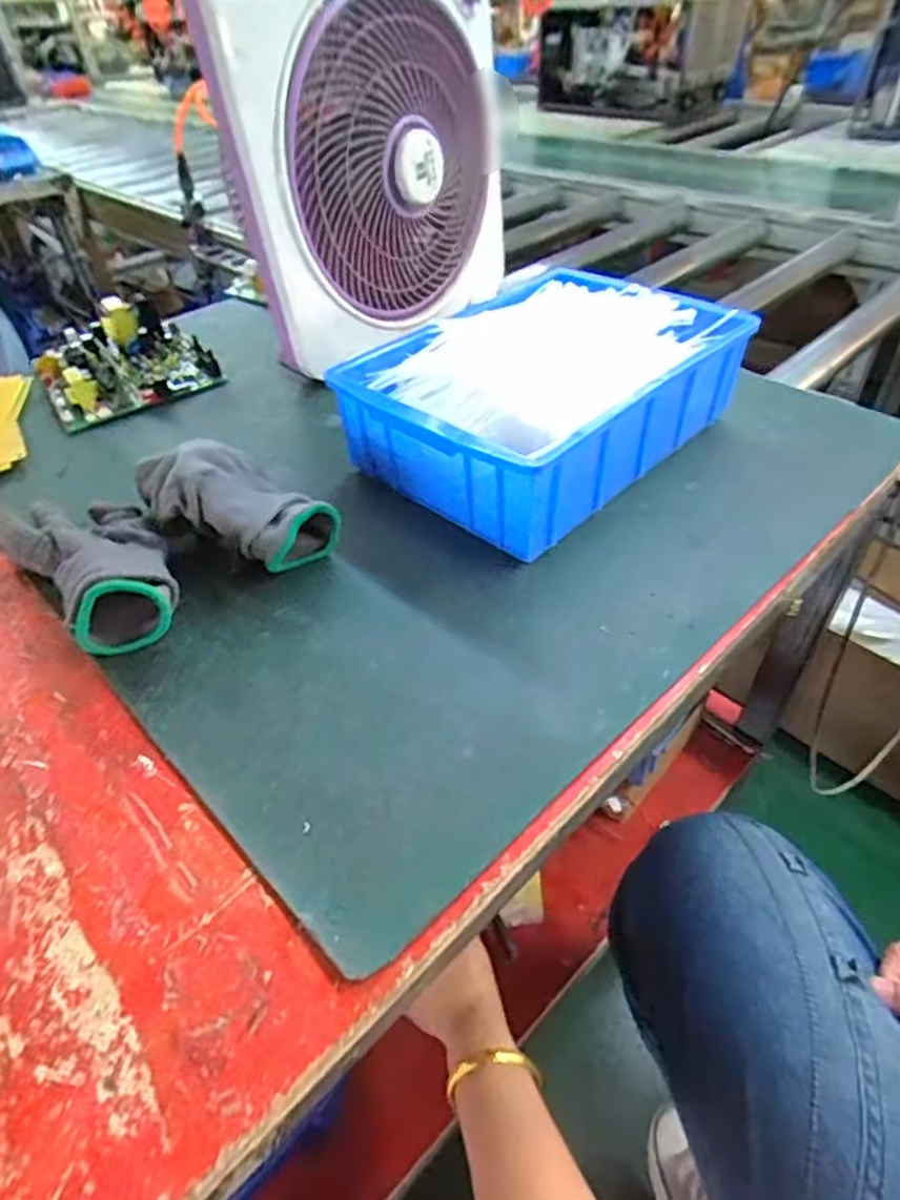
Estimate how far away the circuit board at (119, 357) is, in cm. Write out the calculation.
Edge pixels: (50, 403), (212, 351)
Actual span ≈ 17.8 cm
Apparent span = √((212 − 50)² + (403 − 351)²) = 170 px
Focal length ≈ 660 px
Distance from the camera = focal length × actual span ÷ apparent span = 660 × 17.8 ÷ 170 = 69.1 cm
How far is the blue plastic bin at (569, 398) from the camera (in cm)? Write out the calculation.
Edge pixels: (387, 486), (757, 317)
Actual span ≈ 32.8 cm
Apparent span = √((757 − 387)² + (486 − 317)²) = 407 px
Distance from the camera = focal length × actual span ÷ apparent span = 660 × 32.8 ÷ 407 = 53.2 cm
